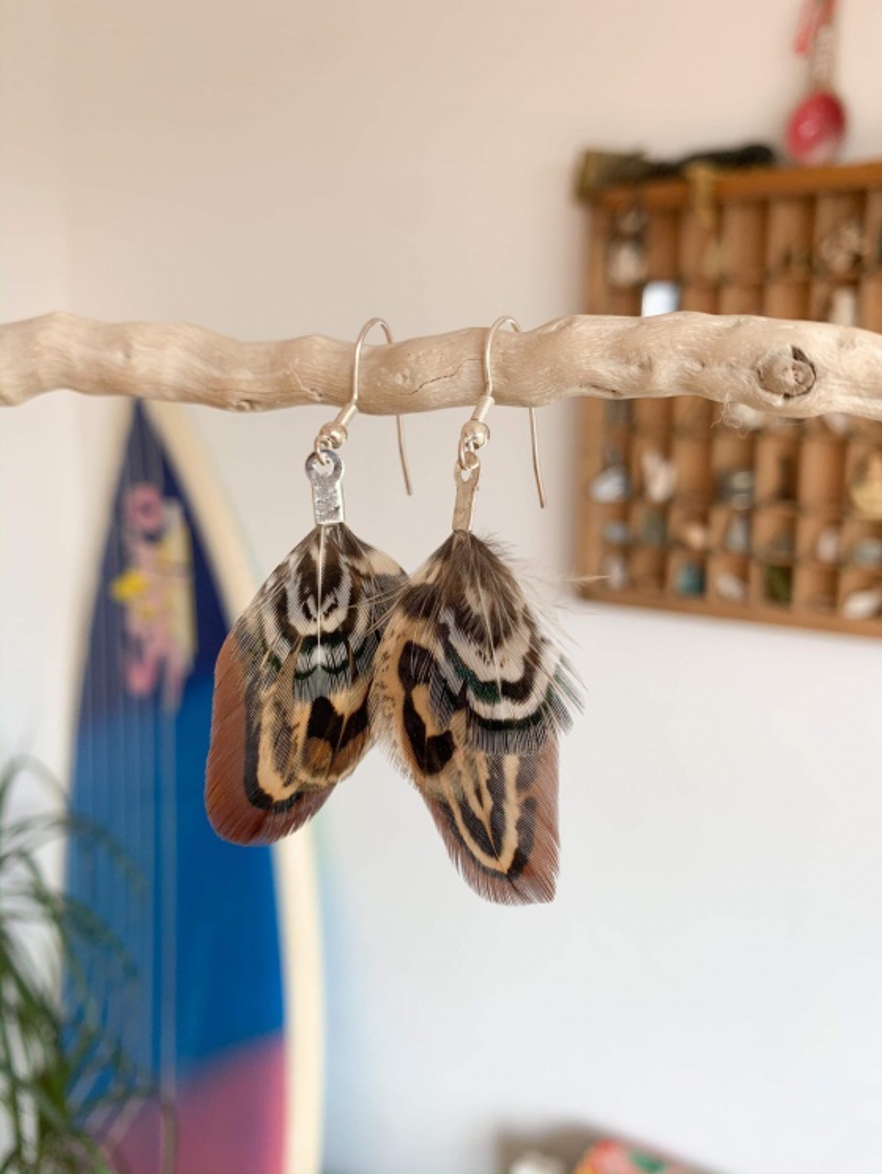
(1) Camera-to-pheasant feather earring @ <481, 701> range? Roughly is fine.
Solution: 22 cm
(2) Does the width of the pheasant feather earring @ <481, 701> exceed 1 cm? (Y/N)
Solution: Y
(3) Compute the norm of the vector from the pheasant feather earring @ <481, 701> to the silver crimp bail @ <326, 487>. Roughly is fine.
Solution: 4 cm
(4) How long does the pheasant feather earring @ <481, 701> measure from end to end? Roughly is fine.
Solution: 8 cm
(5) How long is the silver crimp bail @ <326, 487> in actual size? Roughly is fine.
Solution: 1 cm
